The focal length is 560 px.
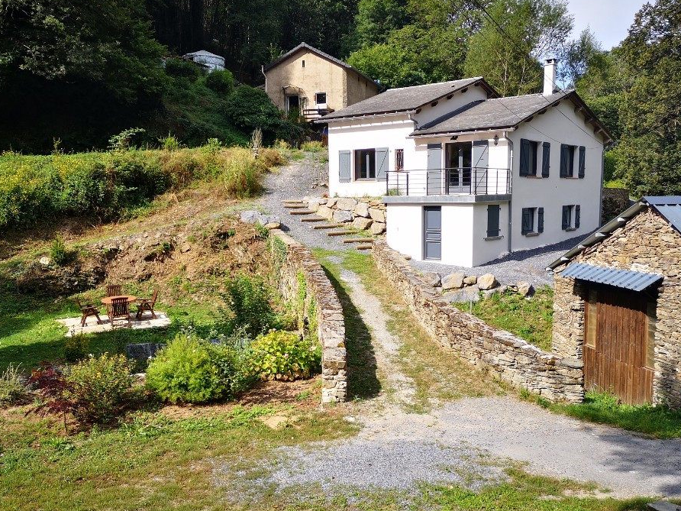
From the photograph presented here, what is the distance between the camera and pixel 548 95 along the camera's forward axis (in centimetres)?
2550

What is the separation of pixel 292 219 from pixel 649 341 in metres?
16.3

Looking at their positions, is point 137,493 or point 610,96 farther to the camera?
point 610,96

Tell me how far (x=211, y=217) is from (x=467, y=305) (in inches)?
457

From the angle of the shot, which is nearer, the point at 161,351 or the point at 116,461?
the point at 116,461

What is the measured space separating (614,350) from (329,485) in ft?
24.9

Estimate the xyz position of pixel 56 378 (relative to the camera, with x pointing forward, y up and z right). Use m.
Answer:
(10.02, -2.21, -5.10)

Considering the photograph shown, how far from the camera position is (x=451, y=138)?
2367cm

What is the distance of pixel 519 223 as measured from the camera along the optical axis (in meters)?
23.5

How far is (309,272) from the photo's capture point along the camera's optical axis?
52.1 feet

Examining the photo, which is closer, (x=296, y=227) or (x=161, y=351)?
(x=161, y=351)

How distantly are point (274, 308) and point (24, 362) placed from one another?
7178 mm

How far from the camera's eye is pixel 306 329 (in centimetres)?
1449

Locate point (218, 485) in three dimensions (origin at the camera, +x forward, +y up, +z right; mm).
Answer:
(7328, -3052, -1616)

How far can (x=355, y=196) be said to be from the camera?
2726cm

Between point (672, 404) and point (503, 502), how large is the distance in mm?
5431

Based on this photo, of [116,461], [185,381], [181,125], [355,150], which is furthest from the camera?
[181,125]

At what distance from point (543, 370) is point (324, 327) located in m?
4.66

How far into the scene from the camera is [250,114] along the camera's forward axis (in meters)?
38.5

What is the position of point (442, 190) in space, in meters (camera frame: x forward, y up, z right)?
(23.25, 2.70, 4.25)

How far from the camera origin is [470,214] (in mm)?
20707

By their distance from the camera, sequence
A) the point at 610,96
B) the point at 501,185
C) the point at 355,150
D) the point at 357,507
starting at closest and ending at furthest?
the point at 357,507
the point at 501,185
the point at 355,150
the point at 610,96

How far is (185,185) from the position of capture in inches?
1075
